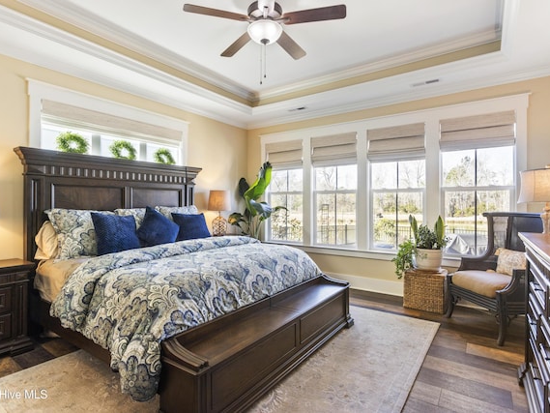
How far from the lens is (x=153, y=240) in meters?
3.27

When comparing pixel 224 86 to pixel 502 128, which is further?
pixel 224 86

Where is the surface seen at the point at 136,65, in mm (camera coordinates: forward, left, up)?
(3418, 1541, 1569)

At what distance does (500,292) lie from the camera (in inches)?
111

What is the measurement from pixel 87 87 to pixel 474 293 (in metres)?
4.71

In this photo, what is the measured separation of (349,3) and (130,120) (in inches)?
113

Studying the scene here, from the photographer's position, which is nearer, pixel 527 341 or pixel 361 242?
pixel 527 341

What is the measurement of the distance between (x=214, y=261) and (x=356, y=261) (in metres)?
2.80

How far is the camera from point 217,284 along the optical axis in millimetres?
2178

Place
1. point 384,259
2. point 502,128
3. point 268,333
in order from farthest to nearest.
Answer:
point 384,259, point 502,128, point 268,333

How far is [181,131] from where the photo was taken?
457 cm

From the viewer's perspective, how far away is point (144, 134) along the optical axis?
409 cm

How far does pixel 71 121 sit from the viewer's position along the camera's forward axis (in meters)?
3.39

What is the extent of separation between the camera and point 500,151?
147 inches

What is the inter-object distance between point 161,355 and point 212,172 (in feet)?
12.1

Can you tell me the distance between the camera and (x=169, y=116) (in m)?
4.41

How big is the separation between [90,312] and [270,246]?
1725 mm

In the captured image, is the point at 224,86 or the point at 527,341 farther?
the point at 224,86

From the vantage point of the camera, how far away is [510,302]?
9.20 feet

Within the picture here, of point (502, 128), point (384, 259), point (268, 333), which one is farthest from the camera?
point (384, 259)

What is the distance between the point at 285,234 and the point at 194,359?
393cm

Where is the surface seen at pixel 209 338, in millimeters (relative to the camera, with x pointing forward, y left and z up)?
(1970, 422, -839)

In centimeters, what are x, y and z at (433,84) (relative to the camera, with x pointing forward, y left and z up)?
(387, -196, 151)
